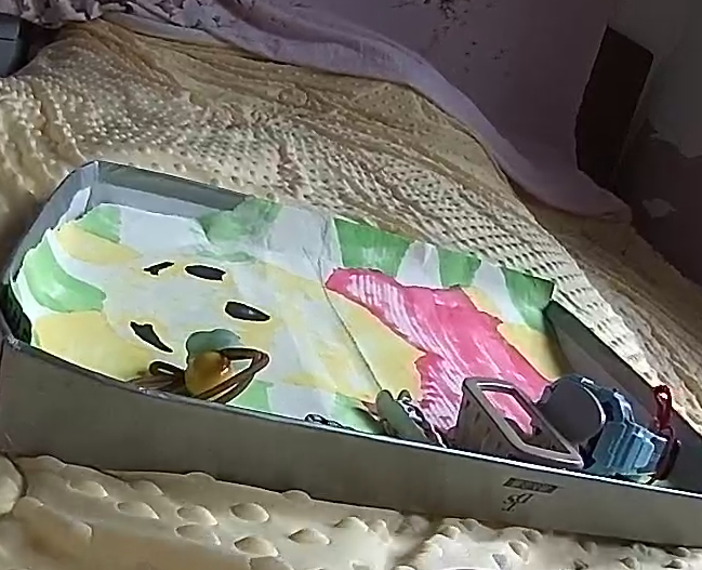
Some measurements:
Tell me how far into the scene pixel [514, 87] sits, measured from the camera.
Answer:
About 1.65 m
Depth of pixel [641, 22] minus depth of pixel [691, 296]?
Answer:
About 0.50 m
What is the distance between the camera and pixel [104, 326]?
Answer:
About 0.26 m
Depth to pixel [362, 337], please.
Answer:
About 0.36 m
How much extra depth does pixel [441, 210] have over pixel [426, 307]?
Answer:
About 0.30 m
